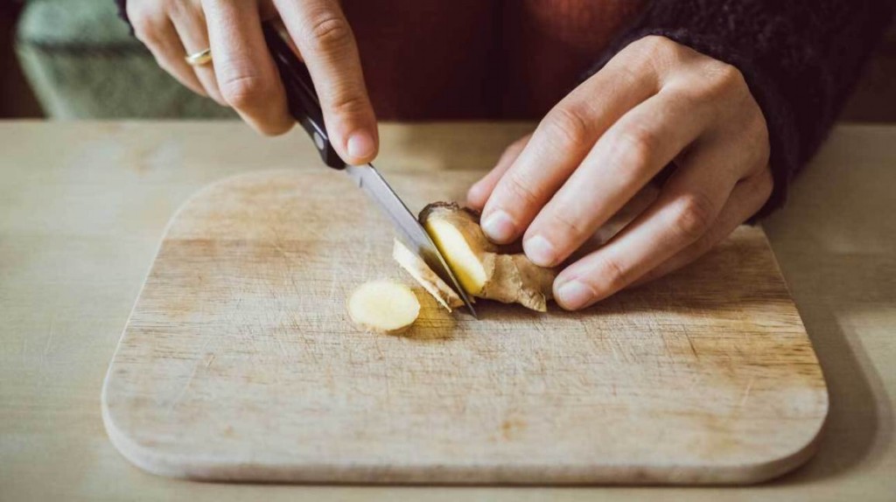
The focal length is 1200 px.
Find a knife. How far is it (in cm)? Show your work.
Pixel: (360, 175)
Edges: (262, 24), (472, 314)
Size in the image = √((472 - 262)² + (314 - 24)²) = 358 px
True size ≈ 13.7 cm
Distance from the camera = focal length × true size / size in the image = 1200 × 13.7 / 358 = 45.9 cm
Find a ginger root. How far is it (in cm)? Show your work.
Pixel: (486, 260)
Edges: (421, 211), (547, 306)
Size in the image = √((547 - 421)² + (306 - 211)²) = 158 px
True size ≈ 5.6 cm
Distance from the camera = focal length × true size / size in the image = 1200 × 5.6 / 158 = 42.5 cm
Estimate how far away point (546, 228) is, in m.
0.42
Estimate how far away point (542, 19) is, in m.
0.53
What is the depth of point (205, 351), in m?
0.41
